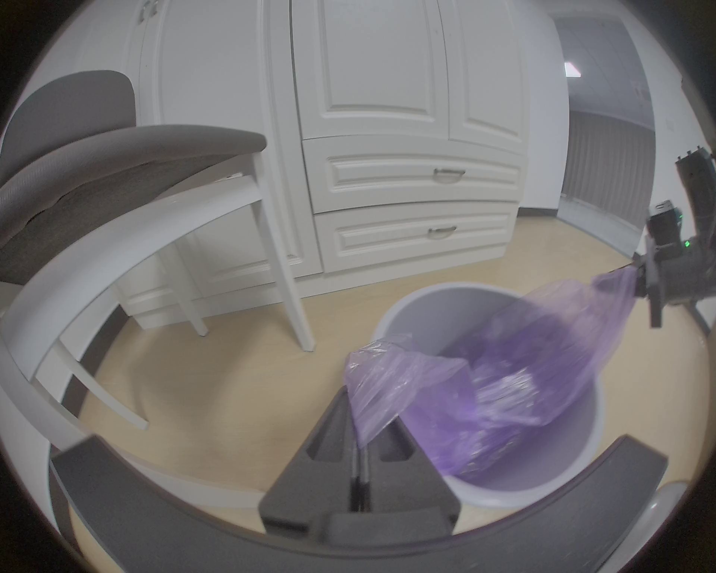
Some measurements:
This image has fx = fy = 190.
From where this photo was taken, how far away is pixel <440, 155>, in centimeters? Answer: About 44.9 cm from the camera.
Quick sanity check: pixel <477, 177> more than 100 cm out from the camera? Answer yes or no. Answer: No
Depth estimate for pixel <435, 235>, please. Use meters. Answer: Depth: 0.603 m.
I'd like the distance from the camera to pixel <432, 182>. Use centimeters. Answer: Depth: 49.2 cm.
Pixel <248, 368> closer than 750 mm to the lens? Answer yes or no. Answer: Yes
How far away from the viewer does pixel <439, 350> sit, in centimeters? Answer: Approximately 26.0 cm.
